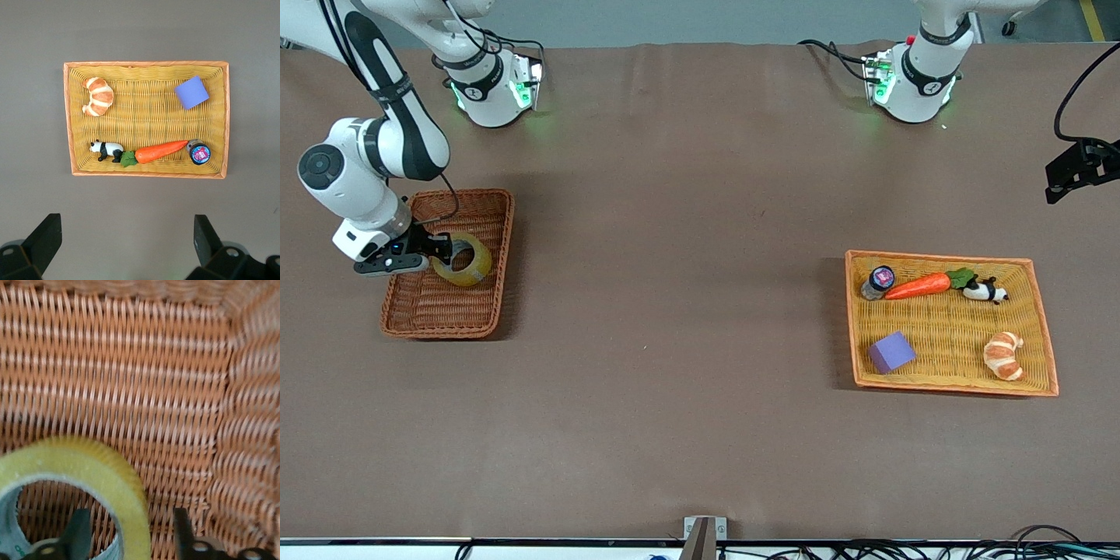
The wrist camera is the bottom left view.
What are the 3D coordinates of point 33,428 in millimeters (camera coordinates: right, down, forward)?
(-75, 6, 203)

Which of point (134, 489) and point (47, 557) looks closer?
point (47, 557)

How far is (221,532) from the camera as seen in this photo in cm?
18.2

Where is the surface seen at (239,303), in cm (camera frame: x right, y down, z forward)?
(6.1, -7.1, 17.2)

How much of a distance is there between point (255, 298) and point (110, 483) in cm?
13.4

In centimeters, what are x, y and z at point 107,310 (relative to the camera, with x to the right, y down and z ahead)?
(-2.2, -7.3, 19.3)

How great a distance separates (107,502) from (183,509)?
4.1 cm

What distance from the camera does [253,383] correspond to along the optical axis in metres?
0.170

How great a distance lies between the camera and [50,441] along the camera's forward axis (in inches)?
6.76

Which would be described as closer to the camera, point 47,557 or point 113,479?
point 47,557

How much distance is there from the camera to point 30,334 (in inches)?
7.74

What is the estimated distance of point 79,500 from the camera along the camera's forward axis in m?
0.214

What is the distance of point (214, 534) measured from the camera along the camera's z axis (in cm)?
18.9

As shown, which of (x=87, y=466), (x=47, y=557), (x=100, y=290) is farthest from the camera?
(x=100, y=290)

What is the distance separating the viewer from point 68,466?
0.508 ft

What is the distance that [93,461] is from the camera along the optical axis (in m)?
0.155

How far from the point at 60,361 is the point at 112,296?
56 millimetres

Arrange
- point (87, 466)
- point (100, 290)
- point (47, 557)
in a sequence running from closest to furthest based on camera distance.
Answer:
point (47, 557) → point (87, 466) → point (100, 290)

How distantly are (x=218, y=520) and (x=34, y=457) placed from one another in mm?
121

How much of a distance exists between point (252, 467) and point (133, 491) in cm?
7.0

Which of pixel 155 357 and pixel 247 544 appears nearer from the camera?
pixel 247 544

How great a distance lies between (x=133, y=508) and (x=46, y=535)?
0.319 feet

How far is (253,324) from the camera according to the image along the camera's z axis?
6.65 inches
